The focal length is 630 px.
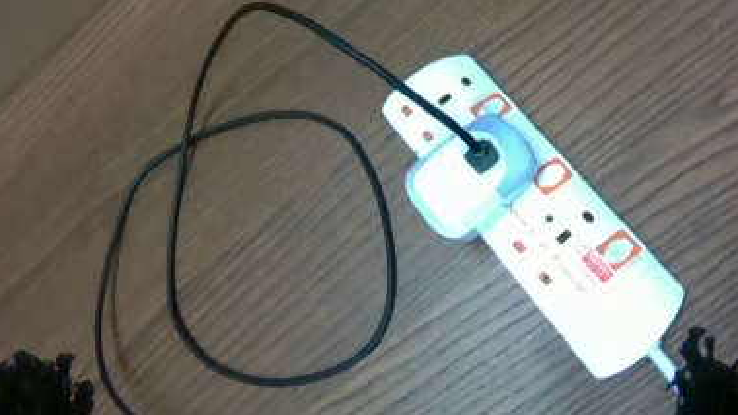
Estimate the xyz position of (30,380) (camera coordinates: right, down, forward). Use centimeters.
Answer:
(-4.5, 2.3, 8.7)

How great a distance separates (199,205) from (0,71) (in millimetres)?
240

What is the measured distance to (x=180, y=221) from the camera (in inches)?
18.68

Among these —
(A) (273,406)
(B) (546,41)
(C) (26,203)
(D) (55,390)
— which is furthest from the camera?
(C) (26,203)

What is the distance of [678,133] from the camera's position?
0.360 metres

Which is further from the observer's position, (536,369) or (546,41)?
(546,41)

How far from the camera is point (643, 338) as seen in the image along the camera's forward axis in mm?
329

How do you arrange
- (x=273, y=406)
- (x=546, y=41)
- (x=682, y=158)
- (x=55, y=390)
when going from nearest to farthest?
1. (x=55, y=390)
2. (x=682, y=158)
3. (x=546, y=41)
4. (x=273, y=406)

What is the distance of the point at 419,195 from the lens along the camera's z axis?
1.149 feet

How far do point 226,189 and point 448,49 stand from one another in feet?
0.620

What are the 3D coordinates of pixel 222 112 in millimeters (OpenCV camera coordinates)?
(-111, -73, 477)

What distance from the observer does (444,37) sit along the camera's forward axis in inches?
16.56

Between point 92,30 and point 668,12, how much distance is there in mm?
456

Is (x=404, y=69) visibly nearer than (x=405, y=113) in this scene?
No

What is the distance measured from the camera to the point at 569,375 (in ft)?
1.195

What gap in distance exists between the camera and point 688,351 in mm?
341

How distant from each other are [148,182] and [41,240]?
0.367ft

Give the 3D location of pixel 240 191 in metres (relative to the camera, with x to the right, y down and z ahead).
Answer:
(-0.093, -0.012, 0.460)

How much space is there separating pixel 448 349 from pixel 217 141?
22.8 centimetres

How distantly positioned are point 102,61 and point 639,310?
45.4 cm

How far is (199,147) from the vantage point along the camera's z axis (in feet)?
1.571

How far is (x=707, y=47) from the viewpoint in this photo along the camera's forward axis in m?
0.360

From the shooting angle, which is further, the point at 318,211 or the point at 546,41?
the point at 318,211
